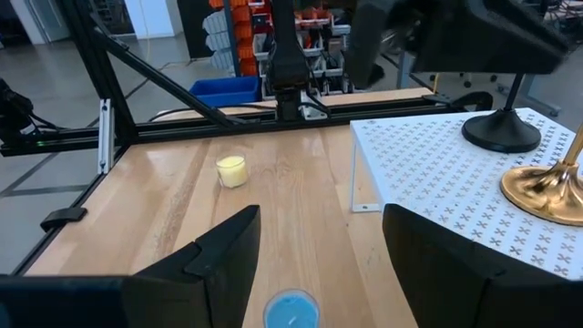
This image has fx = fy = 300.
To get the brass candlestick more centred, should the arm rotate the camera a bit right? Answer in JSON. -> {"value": "yes"}
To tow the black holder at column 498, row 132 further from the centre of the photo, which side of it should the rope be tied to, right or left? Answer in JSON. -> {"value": "right"}
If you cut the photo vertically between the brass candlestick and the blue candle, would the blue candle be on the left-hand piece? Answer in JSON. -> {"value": "yes"}
